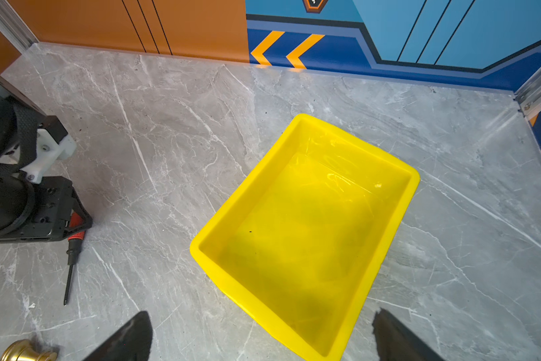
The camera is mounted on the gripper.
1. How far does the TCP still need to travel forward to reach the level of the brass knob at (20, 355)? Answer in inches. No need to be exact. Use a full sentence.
The remaining forward travel before the fingers are even with the brass knob at (20, 355) is 4 in.
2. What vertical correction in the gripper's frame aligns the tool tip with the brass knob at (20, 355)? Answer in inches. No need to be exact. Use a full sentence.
The gripper's vertical error to the brass knob at (20, 355), expressed in its own frame, is 7 in down.
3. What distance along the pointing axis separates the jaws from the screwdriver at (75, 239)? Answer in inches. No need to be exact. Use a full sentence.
Ignoring sideways offset, the screwdriver at (75, 239) is ahead of the fingertips along the gripper's axis by 8 in.
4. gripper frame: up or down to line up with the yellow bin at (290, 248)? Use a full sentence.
For pointing at the yellow bin at (290, 248), the required vertical shift in the gripper's frame is down.
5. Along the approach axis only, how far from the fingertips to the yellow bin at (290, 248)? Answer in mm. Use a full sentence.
The approach-axis offset between the TCP and the yellow bin at (290, 248) is 187 mm.
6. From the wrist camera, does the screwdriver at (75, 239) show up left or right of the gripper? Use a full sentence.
Horizontally, the screwdriver at (75, 239) is offset from the gripper to the left.
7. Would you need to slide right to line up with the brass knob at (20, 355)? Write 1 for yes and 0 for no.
0
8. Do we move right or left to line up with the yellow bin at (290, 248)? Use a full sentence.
To reach the yellow bin at (290, 248), the hand has to go right.
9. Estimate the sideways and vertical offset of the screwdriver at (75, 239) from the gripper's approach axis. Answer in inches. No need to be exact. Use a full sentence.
In the tool frame, pointing the fingers straight at the screwdriver at (75, 239) calls for a shift of 10 in to the left and 4 in down.
